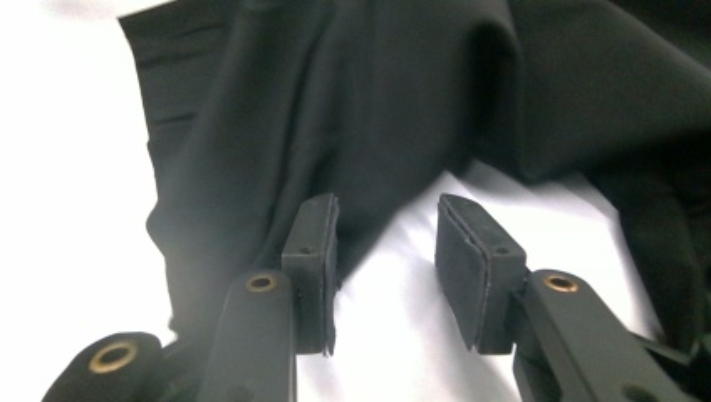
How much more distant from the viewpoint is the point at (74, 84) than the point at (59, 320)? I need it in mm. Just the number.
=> 56
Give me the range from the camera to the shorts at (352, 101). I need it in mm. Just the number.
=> 161
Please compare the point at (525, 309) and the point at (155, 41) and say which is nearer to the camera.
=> point at (525, 309)
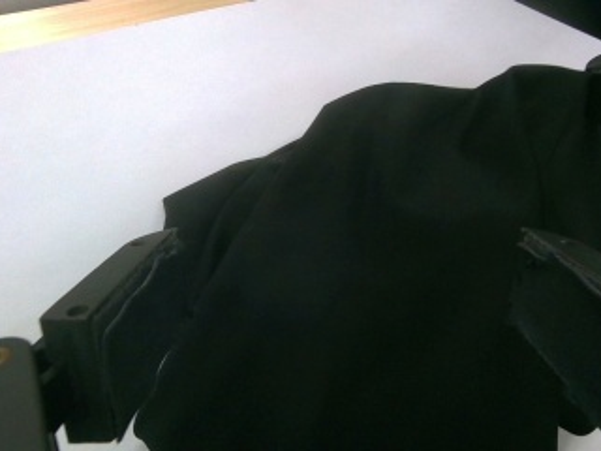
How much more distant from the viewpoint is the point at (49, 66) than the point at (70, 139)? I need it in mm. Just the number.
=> 40
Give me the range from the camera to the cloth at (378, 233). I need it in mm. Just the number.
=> 160
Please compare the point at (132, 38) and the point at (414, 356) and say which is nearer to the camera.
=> point at (414, 356)
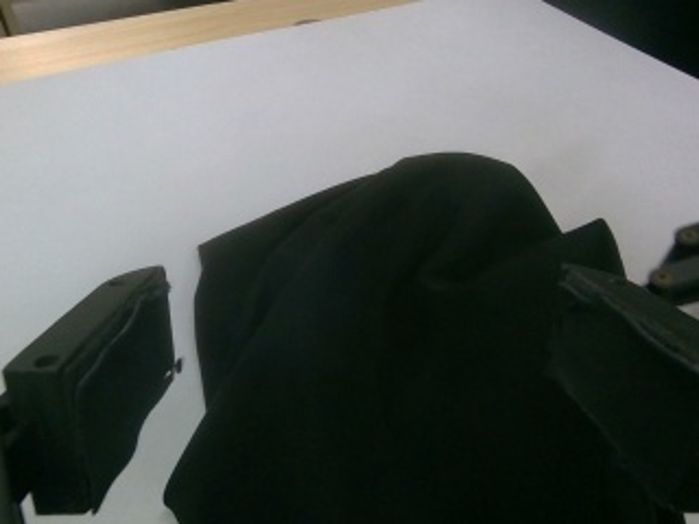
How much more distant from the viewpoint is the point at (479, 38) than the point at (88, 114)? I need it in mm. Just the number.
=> 163
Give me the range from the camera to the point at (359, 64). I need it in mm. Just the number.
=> 367
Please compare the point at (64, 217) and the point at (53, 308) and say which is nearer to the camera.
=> point at (53, 308)
